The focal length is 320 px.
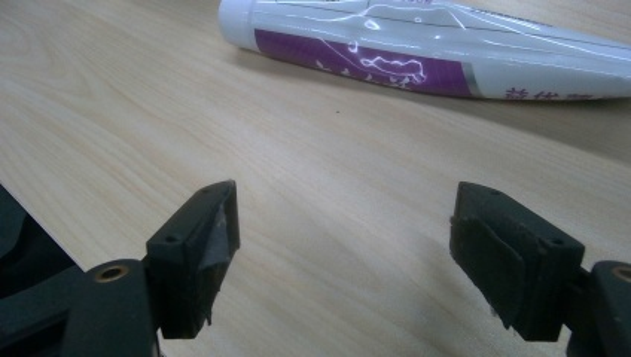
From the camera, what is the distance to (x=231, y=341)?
0.116 meters

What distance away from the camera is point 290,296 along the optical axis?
120mm

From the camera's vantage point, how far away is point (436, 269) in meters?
0.117

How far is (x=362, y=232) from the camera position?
127 millimetres

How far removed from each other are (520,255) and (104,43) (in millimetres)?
247

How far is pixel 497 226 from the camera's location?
0.076 m

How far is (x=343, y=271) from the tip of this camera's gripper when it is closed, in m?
0.028

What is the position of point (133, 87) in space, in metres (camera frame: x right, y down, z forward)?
(-0.103, -0.053, 0.184)

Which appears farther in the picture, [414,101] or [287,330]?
[414,101]

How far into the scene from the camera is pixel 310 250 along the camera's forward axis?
0.416 feet

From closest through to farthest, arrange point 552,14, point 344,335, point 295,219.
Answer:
point 344,335
point 295,219
point 552,14

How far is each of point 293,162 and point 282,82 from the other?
0.162 feet

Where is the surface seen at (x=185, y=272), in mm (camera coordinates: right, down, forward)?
(-26, 19, 65)

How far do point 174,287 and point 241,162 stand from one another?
90 millimetres

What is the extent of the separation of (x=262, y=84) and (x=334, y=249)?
3.78 inches

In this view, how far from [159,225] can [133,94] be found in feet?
0.281

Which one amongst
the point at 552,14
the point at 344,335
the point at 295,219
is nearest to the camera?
the point at 344,335

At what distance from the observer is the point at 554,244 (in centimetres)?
6.4

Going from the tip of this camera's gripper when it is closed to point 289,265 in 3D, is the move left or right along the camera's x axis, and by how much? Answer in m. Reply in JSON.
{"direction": "left", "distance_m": 0.019}

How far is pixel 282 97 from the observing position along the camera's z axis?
16.4 centimetres

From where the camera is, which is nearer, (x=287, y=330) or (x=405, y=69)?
(x=287, y=330)

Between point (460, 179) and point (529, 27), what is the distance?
0.206 ft

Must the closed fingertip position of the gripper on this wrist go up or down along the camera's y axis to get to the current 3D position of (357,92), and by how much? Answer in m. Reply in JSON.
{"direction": "up", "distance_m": 0.051}

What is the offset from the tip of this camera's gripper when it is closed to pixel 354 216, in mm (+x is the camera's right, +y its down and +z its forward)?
(7, 7, 18)

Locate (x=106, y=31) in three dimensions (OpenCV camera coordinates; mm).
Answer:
(-137, -97, 211)

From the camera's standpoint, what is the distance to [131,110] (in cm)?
17.5

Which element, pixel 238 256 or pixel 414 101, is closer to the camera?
pixel 238 256
